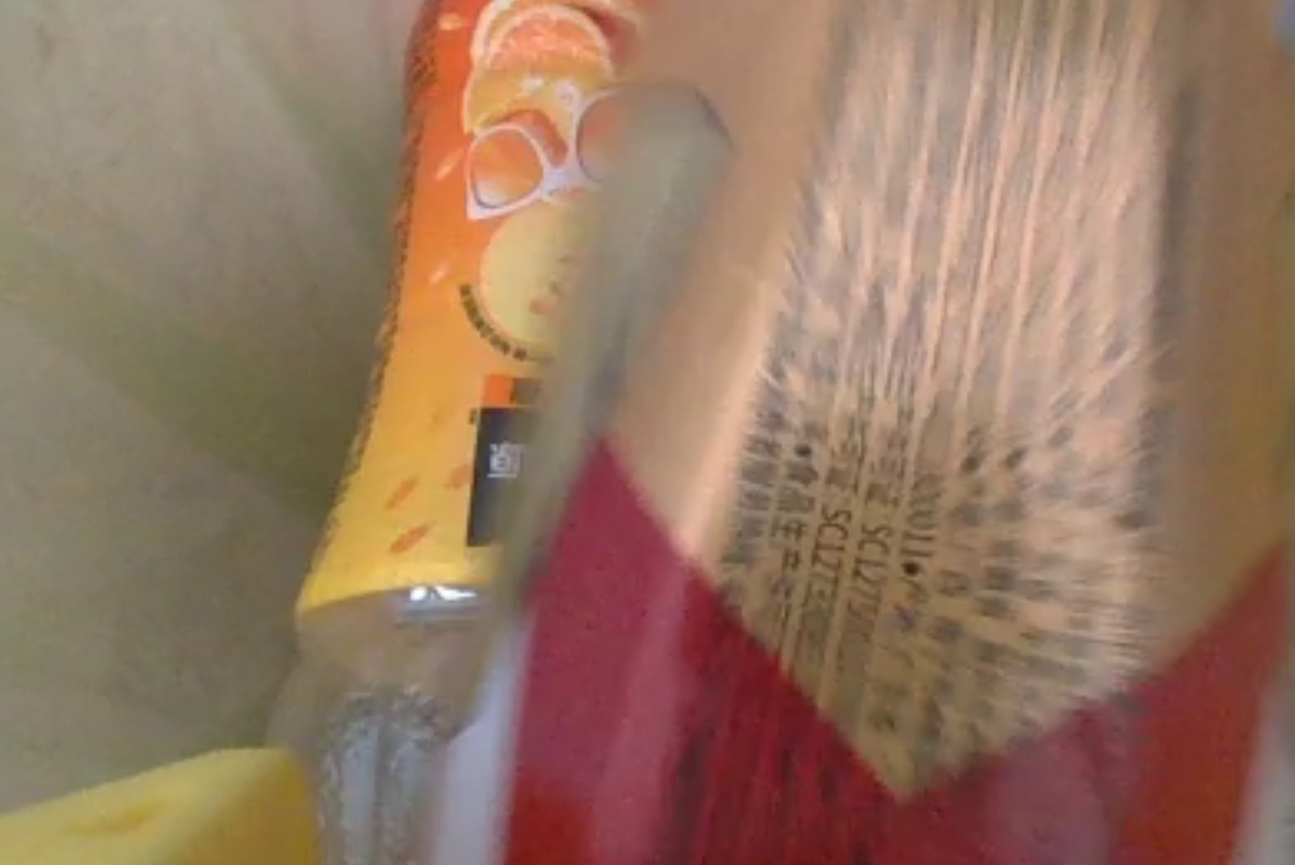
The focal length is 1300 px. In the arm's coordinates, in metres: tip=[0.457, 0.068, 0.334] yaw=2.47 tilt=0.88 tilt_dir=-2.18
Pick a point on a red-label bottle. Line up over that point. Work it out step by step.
Red-label bottle: pixel (975, 379)
Going straight down, the gripper lands at: (827, 802)
Error right in the picture ≈ 0.012 m
Error up in the picture ≈ 0.026 m
Picture right, in the arm's axes = (cos(yaw), sin(yaw)) = (cos(2.47), sin(2.47)) = (-0.783, 0.622)
Picture up, in the arm's axes = (-sin(yaw), cos(yaw)) = (-0.622, -0.783)
Move = error right × picture right + error up × picture up = 0.012 × (-0.783, 0.622) + 0.026 × (-0.622, -0.783) = (-0.026, -0.013) m
Target = tip + move = (0.457, 0.068) + (-0.026, -0.013) = (0.431, 0.055) m
Distance to move = √((-0.026)² + (-0.013)²) = 0.029 m
Lined up before moving (within 0.02 m)? 0.029 ≥ 0.02, so no
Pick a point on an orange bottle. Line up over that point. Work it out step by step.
Orange bottle: pixel (462, 280)
Going straight down, the gripper lands at: (827, 802)
Error right in the picture ≈ -0.057 m
Error up in the picture ≈ 0.076 m
Picture right, in the arm's axes = (cos(yaw), sin(yaw)) = (cos(2.47), sin(2.47)) = (-0.783, 0.622)
Picture up, in the arm's axes = (-sin(yaw), cos(yaw)) = (-0.622, -0.783)
Move = error right × picture right + error up × picture up = -0.057 × (-0.783, 0.622) + 0.076 × (-0.622, -0.783) = (-0.003, -0.095) m
Target = tip + move = (0.457, 0.068) + (-0.003, -0.095) = (0.454, -0.027) m
Distance to move = √((-0.003)² + (-0.095)²) = 0.095 m
Lined up before moving (within 0.02 m)? 0.095 ≥ 0.02, so no
